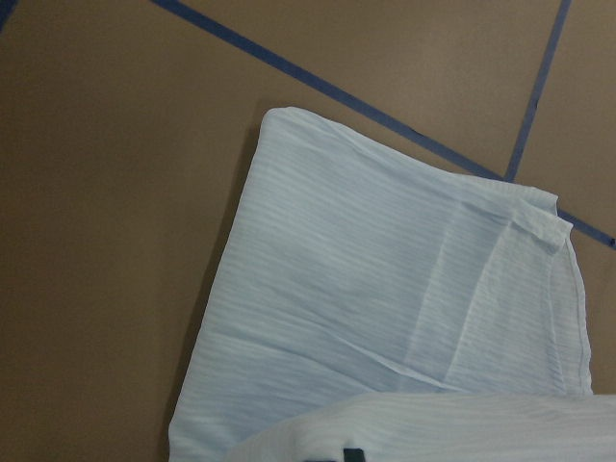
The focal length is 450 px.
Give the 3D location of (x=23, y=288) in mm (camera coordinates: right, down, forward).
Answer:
(-188, 36, 294)

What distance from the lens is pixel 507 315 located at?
15.08 inches

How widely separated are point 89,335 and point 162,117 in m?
0.16

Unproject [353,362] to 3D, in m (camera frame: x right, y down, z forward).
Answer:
(0.035, 0.099, 0.345)

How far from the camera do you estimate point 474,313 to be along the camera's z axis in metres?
0.38

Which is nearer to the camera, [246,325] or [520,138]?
[246,325]

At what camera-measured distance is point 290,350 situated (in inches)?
13.06

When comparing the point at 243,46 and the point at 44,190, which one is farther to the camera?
the point at 243,46

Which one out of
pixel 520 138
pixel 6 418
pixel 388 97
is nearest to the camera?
pixel 6 418

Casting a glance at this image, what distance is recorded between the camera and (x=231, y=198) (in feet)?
1.09

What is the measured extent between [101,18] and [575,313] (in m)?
0.45

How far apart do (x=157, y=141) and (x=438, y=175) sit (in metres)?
0.22

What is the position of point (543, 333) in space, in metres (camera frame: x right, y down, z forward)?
(0.205, 0.087, 0.390)

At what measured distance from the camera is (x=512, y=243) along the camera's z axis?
0.39 meters

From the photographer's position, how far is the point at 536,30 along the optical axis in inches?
15.97

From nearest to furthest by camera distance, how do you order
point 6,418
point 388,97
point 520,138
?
1. point 6,418
2. point 388,97
3. point 520,138

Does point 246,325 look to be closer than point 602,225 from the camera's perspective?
Yes

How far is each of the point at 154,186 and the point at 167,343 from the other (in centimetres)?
11.1

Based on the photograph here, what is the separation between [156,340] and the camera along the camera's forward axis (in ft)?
1.03

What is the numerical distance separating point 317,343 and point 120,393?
0.14 meters

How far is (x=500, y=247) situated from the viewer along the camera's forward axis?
0.38 m

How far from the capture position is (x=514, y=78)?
1.301 feet

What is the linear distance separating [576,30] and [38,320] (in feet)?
1.68
